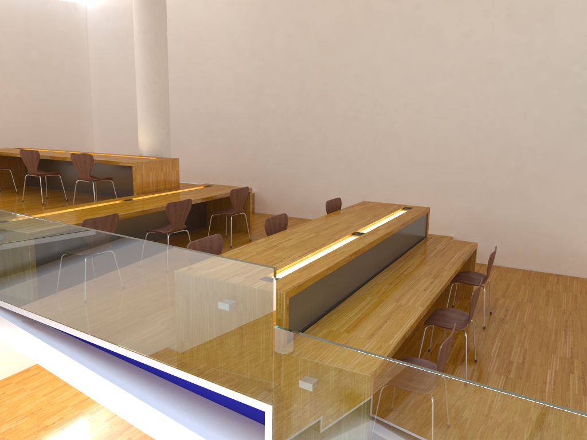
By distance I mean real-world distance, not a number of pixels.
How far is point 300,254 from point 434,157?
3.88 metres

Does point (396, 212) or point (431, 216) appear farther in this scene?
point (431, 216)

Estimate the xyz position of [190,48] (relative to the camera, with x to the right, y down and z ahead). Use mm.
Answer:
(-1688, -2807, 8341)

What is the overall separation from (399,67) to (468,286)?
313cm

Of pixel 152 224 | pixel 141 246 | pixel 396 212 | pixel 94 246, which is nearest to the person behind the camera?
pixel 141 246

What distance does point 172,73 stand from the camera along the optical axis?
339 inches

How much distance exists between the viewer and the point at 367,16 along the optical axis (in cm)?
687

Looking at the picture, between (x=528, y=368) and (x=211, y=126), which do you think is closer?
(x=528, y=368)

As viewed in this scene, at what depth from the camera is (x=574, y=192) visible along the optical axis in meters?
6.04

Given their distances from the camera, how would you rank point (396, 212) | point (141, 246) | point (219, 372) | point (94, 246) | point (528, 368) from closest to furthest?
point (219, 372)
point (141, 246)
point (94, 246)
point (528, 368)
point (396, 212)

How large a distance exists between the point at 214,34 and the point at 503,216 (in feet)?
16.9

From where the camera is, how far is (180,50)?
27.7 feet

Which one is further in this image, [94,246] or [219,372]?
[94,246]

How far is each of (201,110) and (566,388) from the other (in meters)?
6.68

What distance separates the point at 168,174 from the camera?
6.41 metres

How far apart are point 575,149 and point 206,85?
545cm

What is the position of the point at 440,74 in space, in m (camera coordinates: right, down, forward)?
(1.89, -1.88, 6.54)

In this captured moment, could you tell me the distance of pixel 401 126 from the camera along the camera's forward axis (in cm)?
690

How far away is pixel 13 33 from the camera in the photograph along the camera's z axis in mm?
8176

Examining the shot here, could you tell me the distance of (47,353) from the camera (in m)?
3.83

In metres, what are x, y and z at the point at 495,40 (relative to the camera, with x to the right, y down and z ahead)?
(2.45, -2.18, 6.17)

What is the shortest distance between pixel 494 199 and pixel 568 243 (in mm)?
1001

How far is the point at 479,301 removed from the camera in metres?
5.29
